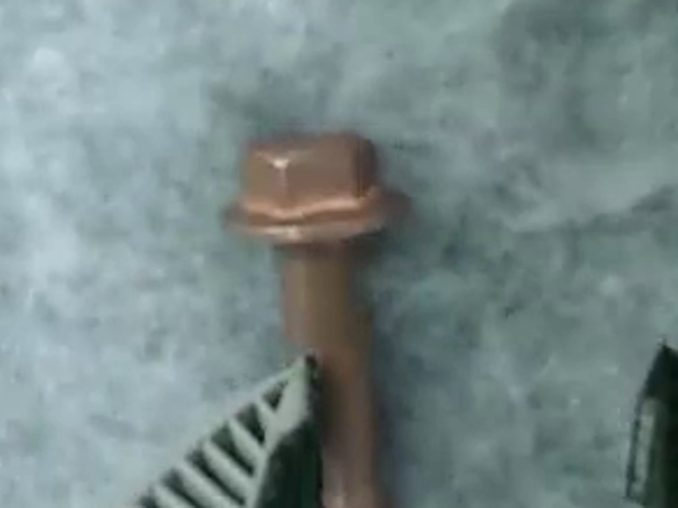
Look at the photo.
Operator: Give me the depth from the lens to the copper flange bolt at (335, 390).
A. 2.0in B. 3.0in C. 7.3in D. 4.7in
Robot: D
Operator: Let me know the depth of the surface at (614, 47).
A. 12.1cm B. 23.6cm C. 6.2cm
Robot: A
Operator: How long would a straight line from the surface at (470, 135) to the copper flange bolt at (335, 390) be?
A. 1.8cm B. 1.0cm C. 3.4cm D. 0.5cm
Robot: C
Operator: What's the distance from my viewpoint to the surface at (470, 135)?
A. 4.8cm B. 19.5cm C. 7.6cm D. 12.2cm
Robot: D
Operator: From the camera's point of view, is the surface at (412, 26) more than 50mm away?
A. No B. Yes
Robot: B
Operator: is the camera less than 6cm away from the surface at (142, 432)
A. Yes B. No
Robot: B
